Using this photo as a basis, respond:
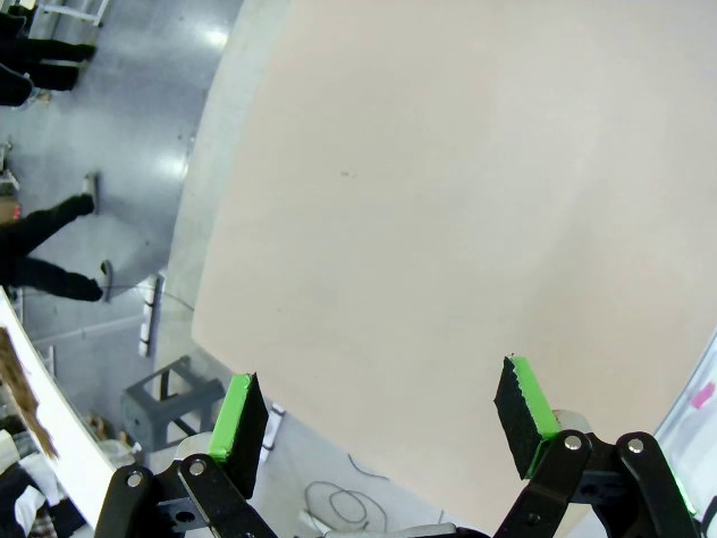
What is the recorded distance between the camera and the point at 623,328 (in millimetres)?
339

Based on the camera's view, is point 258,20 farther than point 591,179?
Yes

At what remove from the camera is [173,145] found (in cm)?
188.2

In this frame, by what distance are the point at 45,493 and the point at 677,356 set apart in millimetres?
2870

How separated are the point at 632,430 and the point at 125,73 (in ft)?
9.04

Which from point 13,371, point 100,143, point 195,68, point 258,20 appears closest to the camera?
point 13,371

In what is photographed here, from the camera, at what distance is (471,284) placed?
15.95 inches

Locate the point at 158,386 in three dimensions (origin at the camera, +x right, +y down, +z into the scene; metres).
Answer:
(-1.142, 0.666, 2.095)

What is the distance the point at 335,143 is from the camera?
0.46m

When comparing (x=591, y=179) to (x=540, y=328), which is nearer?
(x=591, y=179)

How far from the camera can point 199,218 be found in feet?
6.06

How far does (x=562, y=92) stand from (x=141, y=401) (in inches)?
73.62

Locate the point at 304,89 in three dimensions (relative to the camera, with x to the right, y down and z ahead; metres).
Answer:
(-0.065, -0.218, 0.465)

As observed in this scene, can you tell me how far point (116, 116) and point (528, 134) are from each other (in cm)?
252.5

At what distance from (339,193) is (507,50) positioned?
0.791ft

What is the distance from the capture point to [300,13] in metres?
0.45

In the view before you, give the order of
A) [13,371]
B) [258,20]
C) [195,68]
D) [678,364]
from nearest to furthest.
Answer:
[678,364] < [13,371] < [258,20] < [195,68]

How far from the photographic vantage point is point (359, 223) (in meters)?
0.45

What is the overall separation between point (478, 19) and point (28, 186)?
4141 mm

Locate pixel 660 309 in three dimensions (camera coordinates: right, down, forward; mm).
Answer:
(290, 38, 320)

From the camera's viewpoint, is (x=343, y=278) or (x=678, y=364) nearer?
(x=678, y=364)

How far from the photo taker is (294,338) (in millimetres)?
515

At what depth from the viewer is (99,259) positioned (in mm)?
2342
